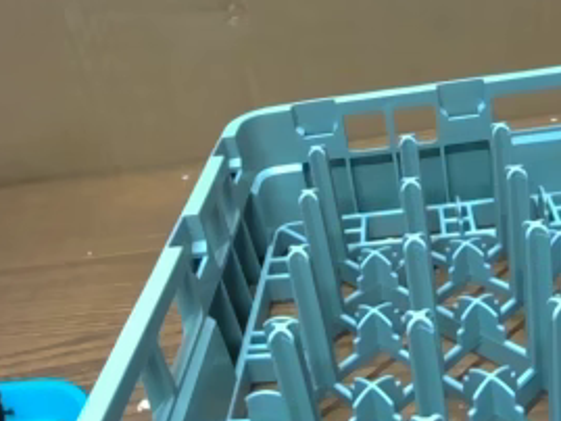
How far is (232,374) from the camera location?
35.2cm

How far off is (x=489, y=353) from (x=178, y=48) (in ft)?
1.292

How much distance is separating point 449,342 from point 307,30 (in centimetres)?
32.1

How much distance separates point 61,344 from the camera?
44.8cm

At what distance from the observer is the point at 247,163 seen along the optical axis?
0.445m

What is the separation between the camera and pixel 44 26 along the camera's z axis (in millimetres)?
617

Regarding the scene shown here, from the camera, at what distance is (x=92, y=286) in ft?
1.648

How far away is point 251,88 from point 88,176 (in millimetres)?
195

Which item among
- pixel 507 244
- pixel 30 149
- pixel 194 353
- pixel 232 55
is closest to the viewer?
pixel 194 353

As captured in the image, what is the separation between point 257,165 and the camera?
0.453m

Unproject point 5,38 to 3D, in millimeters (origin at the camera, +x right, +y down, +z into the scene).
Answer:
(-252, -159, 629)

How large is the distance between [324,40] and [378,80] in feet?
0.196

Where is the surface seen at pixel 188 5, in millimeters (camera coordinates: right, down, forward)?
(-79, -180, 587)

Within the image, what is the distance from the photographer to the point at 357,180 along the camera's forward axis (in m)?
0.460

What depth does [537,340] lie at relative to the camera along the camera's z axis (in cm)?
30.9

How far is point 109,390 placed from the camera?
23.8 cm

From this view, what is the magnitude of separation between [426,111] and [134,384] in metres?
0.320

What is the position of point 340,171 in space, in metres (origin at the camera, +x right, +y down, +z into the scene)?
(0.042, -0.027, 0.459)

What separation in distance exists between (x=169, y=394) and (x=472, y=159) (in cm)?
25.8

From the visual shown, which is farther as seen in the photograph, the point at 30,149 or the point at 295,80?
the point at 30,149

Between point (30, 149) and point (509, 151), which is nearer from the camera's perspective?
point (509, 151)

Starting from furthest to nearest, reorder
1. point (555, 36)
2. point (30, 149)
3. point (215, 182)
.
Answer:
point (30, 149), point (555, 36), point (215, 182)

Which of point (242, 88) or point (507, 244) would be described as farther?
point (242, 88)
